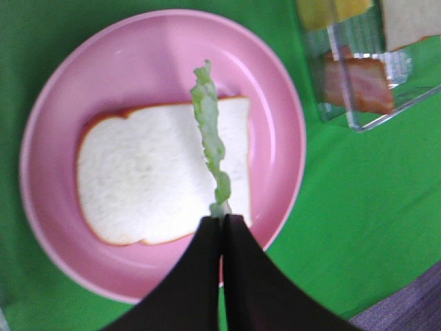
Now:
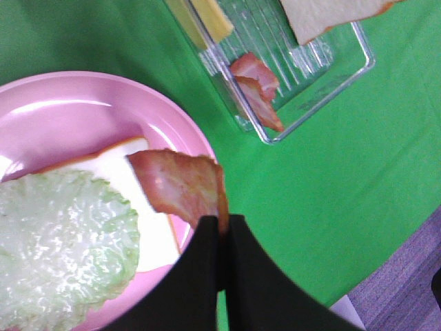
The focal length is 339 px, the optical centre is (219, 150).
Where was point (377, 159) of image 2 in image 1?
[426, 179]
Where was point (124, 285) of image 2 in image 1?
hidden
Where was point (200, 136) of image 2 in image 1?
[296, 109]
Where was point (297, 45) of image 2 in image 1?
[384, 51]
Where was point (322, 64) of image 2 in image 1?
[401, 74]
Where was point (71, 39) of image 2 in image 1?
out of view
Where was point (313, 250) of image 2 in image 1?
[355, 252]
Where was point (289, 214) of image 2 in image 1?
[342, 211]
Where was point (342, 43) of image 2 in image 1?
[420, 61]
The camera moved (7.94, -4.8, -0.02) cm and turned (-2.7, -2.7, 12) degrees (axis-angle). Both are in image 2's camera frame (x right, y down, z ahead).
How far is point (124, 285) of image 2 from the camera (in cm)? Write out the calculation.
In image 1: hidden, so can't triangulate
Depth by eye ≈ 26.0 cm
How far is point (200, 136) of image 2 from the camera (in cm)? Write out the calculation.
In image 1: (296, 109)
Lens distortion: small
Corrected for the turn = (296, 109) rotated by (2.7, 2.7, -12) degrees = (301, 75)
Disparity in x = 301 − 200 = 101 px
Pixels from centre = 301 − 219 = 82 px
Depth = (focal length × move right − pixels from centre × move ahead) ÷ disparity = (339 × 7.94 − 82 × (-0.02)) ÷ 101 = (2691.66 − (-1.64)) ÷ 101 = 2693.3 ÷ 101 = 26.7 cm
